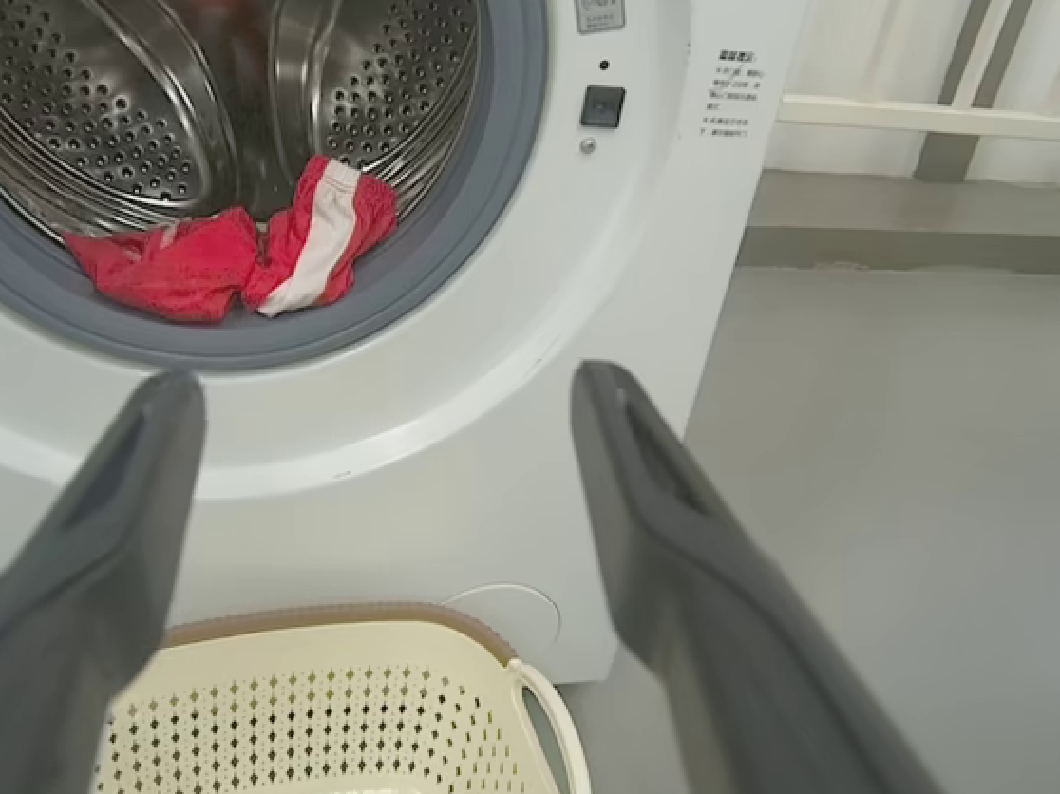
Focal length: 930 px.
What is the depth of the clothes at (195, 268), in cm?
51.9
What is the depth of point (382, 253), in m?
0.544
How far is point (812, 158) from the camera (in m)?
1.755
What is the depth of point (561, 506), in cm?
59.8
